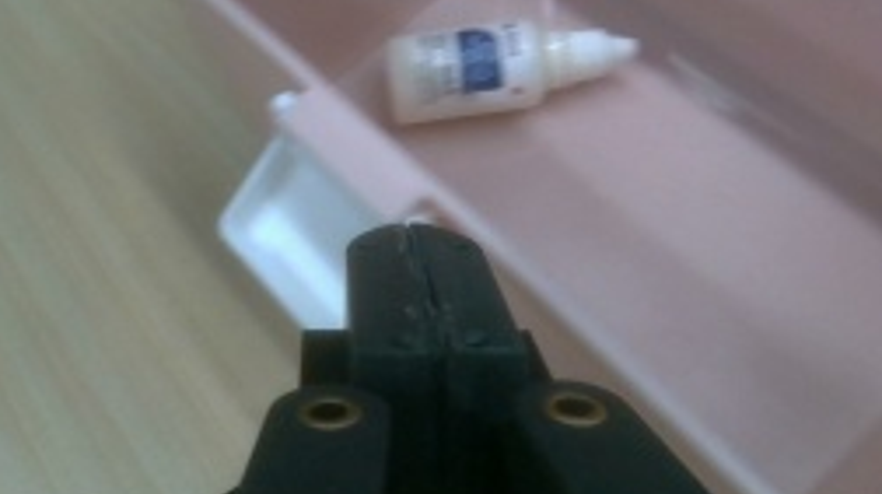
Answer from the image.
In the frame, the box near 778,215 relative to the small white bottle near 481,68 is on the right.
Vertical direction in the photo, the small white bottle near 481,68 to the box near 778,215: down.
